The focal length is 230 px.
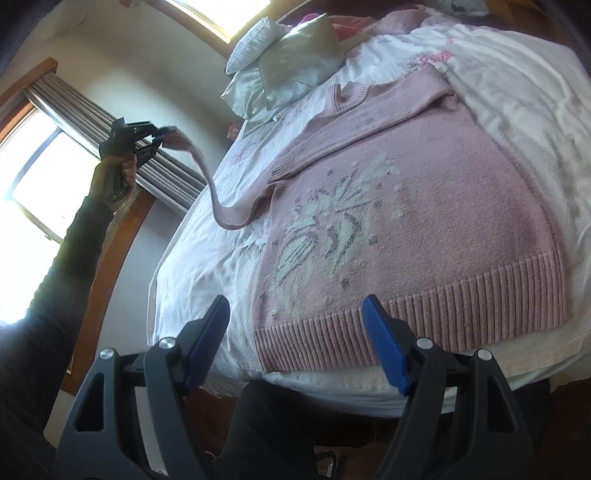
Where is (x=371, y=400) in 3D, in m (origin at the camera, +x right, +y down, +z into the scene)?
(0.103, 0.219, 0.242)

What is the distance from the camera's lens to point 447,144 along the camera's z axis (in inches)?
9.49

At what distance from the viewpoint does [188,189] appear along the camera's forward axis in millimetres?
1449

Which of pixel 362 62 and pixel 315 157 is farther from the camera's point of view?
pixel 362 62

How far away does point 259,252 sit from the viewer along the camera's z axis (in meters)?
0.438

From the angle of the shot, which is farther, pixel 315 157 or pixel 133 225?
pixel 133 225

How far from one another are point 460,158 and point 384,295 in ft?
0.651

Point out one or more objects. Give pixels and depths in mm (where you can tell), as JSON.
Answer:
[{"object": "bed", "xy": [517, 92]}, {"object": "pink sweater", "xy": [425, 206], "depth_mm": 235}, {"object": "dark ribbed sleeve", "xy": [67, 266]}]

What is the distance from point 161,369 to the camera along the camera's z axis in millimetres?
60

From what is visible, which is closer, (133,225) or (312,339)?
(312,339)

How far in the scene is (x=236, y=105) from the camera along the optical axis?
3.623 ft

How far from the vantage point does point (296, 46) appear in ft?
2.488

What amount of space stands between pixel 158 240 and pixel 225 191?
2.972 feet

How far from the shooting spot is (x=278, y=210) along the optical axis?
1.523 ft

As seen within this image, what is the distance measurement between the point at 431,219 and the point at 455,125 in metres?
0.171

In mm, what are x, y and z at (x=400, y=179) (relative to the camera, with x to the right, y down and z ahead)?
(142, -84, 279)

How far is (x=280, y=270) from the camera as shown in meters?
0.362

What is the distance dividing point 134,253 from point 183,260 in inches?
33.81
